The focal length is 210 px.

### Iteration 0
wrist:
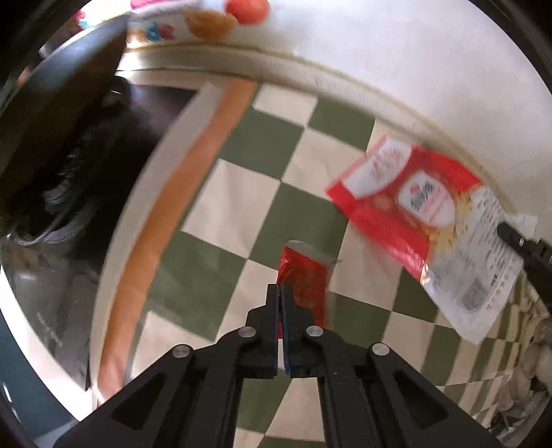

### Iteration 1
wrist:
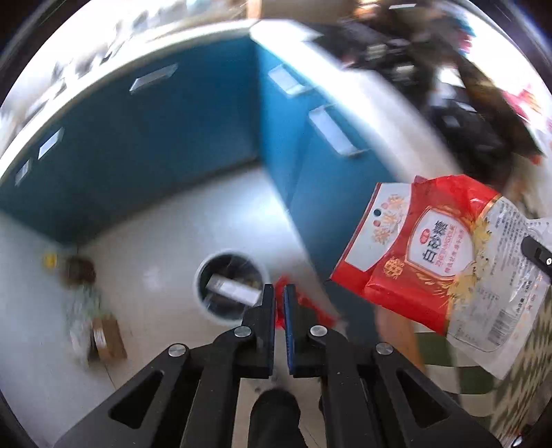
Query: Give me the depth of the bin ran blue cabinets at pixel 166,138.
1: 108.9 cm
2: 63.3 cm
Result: 2: 63.3 cm
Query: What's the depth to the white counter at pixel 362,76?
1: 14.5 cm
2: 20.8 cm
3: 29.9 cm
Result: 3: 29.9 cm
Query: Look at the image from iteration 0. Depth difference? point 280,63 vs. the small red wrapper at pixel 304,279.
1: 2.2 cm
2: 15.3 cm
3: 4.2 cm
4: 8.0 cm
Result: 3: 4.2 cm
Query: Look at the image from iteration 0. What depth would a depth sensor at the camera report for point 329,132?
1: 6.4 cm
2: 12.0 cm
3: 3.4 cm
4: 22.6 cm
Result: 4: 22.6 cm
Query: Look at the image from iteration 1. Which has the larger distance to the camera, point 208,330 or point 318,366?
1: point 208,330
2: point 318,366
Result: 1: point 208,330
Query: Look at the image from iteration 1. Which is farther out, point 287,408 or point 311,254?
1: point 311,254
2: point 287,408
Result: 1: point 311,254
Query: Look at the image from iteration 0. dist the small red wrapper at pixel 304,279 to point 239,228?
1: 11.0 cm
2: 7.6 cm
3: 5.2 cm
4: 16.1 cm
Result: 2: 7.6 cm
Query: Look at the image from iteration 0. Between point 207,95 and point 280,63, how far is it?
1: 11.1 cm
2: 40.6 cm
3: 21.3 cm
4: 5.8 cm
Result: 1: 11.1 cm
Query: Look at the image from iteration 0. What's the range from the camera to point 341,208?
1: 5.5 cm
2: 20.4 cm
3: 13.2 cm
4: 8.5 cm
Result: 2: 20.4 cm
